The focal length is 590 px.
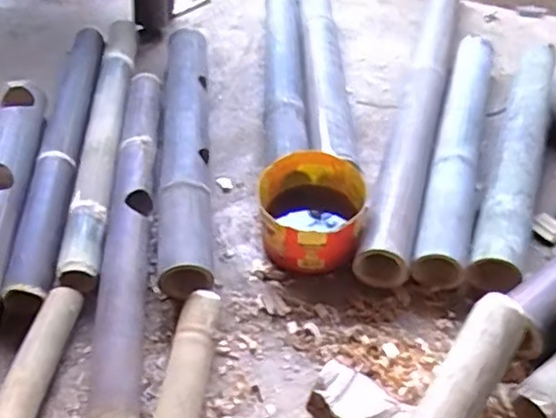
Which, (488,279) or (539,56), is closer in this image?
(488,279)

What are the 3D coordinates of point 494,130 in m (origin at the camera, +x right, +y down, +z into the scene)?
(0.353, -0.127, 0.944)

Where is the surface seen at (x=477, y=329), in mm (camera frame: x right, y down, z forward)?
(209, 126, 608)

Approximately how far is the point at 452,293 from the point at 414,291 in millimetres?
48

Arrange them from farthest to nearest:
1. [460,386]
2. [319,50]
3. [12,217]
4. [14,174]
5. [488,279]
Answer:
[319,50] > [14,174] > [12,217] > [488,279] > [460,386]

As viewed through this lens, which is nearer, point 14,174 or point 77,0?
point 14,174

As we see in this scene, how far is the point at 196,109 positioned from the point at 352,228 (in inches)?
13.21

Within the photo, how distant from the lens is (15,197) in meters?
0.87

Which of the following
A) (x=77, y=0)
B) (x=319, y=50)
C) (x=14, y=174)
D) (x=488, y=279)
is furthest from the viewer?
(x=77, y=0)

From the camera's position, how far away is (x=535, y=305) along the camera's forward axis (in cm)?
67.3

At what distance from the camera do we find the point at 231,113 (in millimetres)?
1027

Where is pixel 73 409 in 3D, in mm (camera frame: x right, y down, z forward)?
(-237, 232, 690)

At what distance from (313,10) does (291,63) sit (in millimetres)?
142

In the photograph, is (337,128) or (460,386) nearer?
(460,386)

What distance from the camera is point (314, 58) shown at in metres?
1.00

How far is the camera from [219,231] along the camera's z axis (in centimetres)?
86.6

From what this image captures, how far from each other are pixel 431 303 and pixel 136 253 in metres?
0.39

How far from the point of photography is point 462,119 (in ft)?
2.98

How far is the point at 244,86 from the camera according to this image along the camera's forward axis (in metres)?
1.06

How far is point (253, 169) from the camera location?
93.0 cm

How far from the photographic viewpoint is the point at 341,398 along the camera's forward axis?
629 mm

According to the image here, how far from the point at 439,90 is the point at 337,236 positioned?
35.9 cm

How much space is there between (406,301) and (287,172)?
9.60 inches
